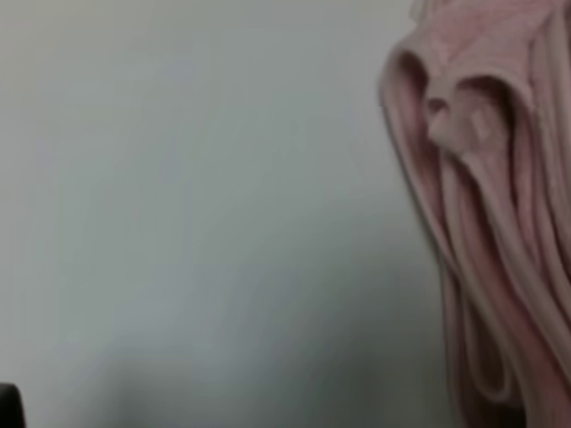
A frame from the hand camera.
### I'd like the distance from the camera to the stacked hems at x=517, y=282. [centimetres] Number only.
20.2

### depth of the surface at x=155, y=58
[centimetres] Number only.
21.8

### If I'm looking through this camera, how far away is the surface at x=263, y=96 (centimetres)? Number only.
22.9

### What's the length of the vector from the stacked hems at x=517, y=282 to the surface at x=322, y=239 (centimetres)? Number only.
6.1

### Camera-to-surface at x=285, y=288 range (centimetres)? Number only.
22.8

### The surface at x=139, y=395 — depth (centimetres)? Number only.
21.1

